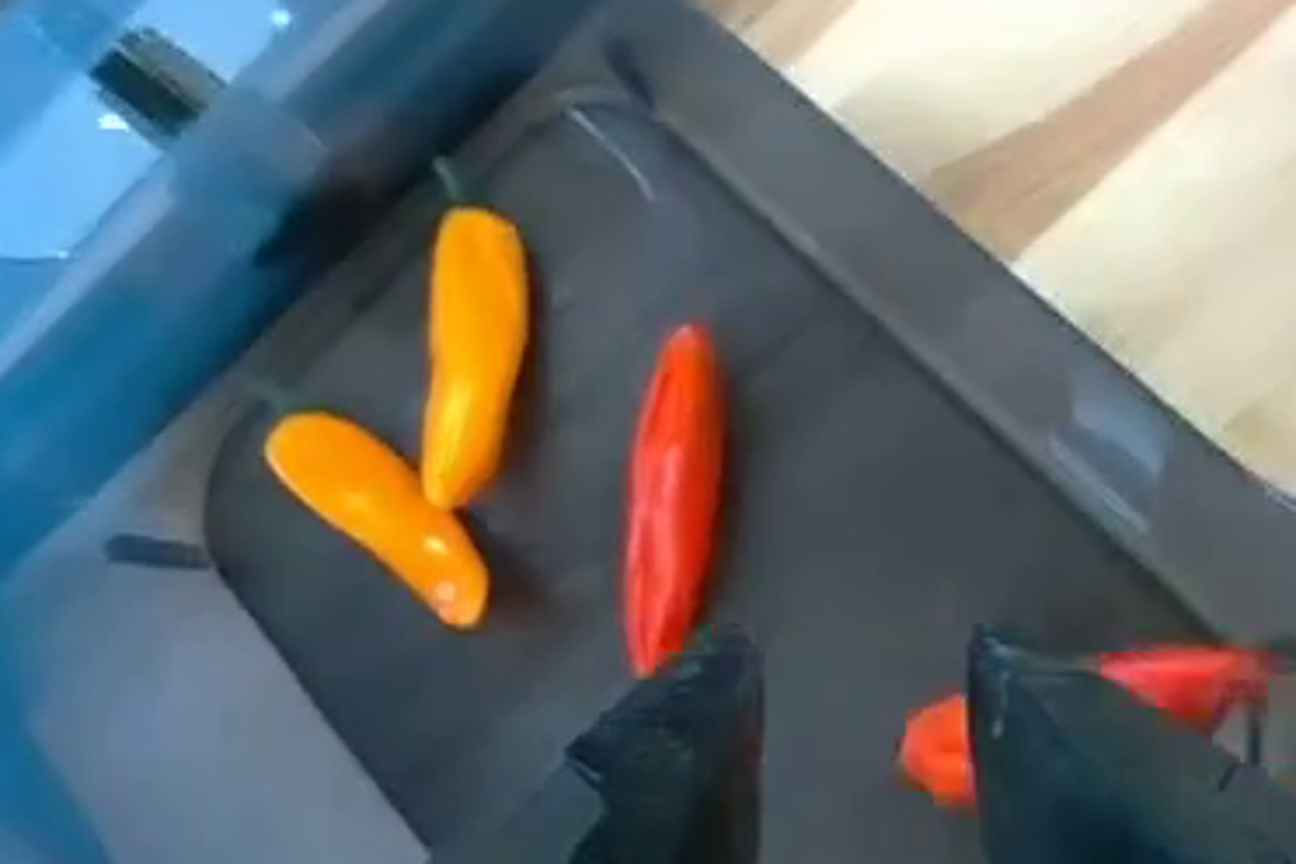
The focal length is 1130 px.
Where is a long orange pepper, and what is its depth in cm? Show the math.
Position in the image: (336, 468)
Edges: (359, 544), (414, 478)
Span in the image = √((414 - 359)² + (544 - 478)²) = 86 px
True span ≈ 1.5 cm
Distance from the camera = focal length · true span / span in the image = 1130 · 1.5 / 86 = 19.7 cm
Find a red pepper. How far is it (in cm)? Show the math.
Position in the image: (684, 405)
Edges: (632, 497), (716, 503)
Span in the image = √((716 - 632)² + (503 - 497)²) = 84 px
True span ≈ 1.4 cm
Distance from the camera = focal length · true span / span in the image = 1130 · 1.4 / 84 = 18.8 cm
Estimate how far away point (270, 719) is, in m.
0.206
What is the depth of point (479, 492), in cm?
20.5
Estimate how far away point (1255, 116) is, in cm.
18.8
